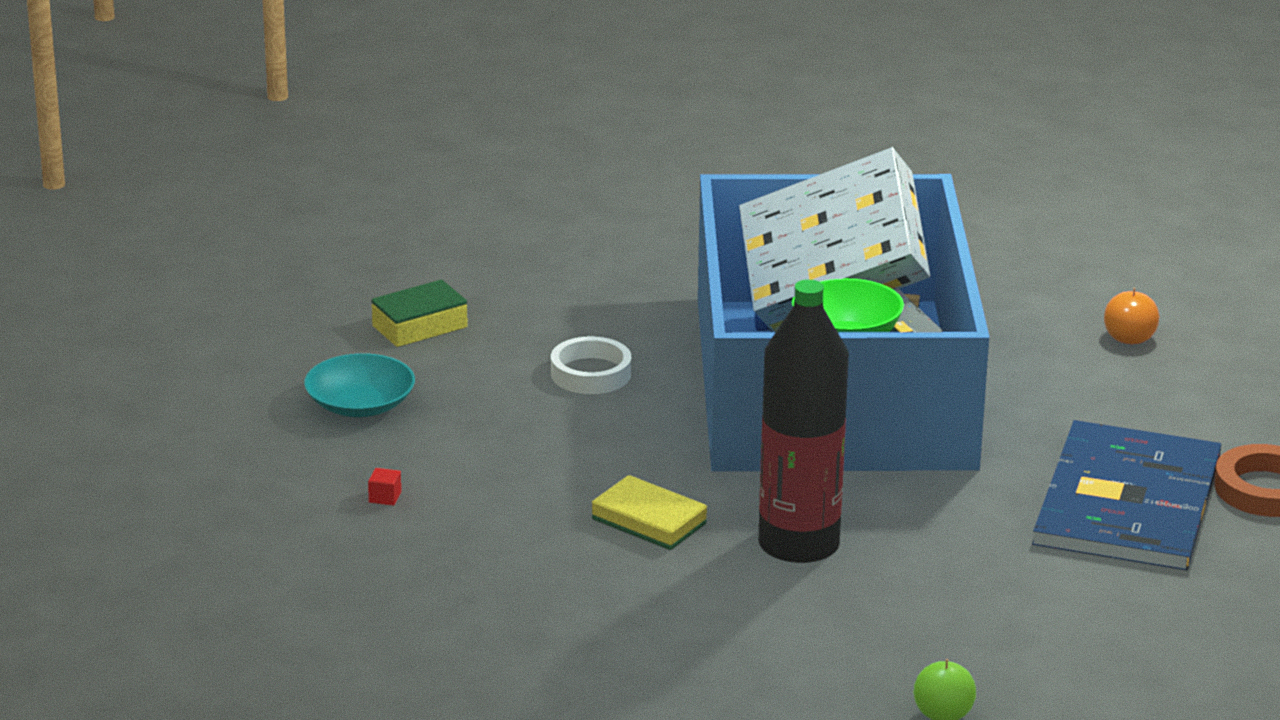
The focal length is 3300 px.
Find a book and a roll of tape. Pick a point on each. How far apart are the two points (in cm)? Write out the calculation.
Book: at (1128, 495), depth ≈ 360.1 cm
Roll of tape: at (591, 378), depth ≈ 380.6 cm
Offset across the image ≈ 60.3 cm
Depth offset = 380.6 − 360.1 = 20.5 cm
Straight-line distance = √(offset across the image² + depth offset²) = √(60.3² + 20.5²) = 63.7 cm
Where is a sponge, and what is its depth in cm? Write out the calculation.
Location: (419, 313)
Edge pixels: (373, 325), (466, 300)
Apparent size = √((466 − 373)² + (325 − 300)²) = 96 px
Physical size ≈ 11.4 cm
Distance = focal length × physical size ÷ apparent size = 3300 × 11.4 ÷ 96 = 391.9 cm
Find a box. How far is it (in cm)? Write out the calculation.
Location: (834, 233)
Edge pixels: (748, 270), (918, 209)
Apparent size = √((918 − 748)² + (270 − 209)²) = 181 px
Physical size ≈ 21.0 cm
Distance = focal length × physical size ÷ apparent size = 3300 × 21.0 ÷ 181 = 382.9 cm
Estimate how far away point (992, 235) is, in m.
4.174
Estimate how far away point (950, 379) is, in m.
3.619
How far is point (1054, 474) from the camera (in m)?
3.637
